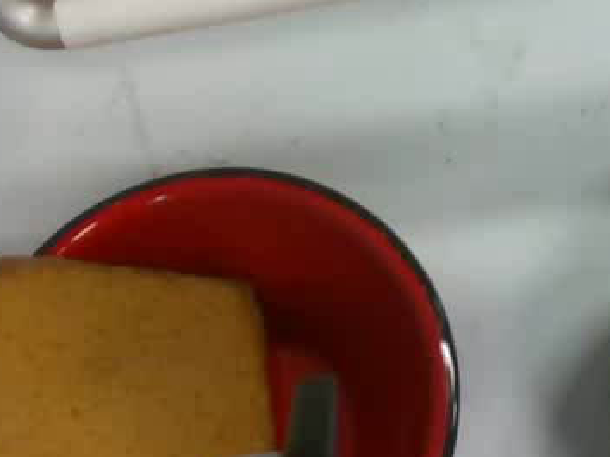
Estimate the distance from the camera to the bread near x=43, y=409. [m]

It's 0.316 m away.

What's the depth of the surface at x=71, y=273 in this frame? [m]

Close to 0.342 m.

Report the depth value at the red bowl near x=352, y=269. [m]

Roughly 0.346 m from the viewpoint.

I want to know how far the bread near x=43, y=409 is from the red bowl near x=352, y=269. [m]

About 0.104 m.

Which one is deeper in the image, the surface at x=207, y=23 or the surface at x=78, y=61?

The farther one is the surface at x=78, y=61.

So which is further, the surface at x=152, y=419 or the surface at x=217, y=273?

Probably the surface at x=217, y=273.

What is the distance between the camera and the surface at x=466, y=161? [m]

The camera is 0.401 m from the surface at x=466, y=161.

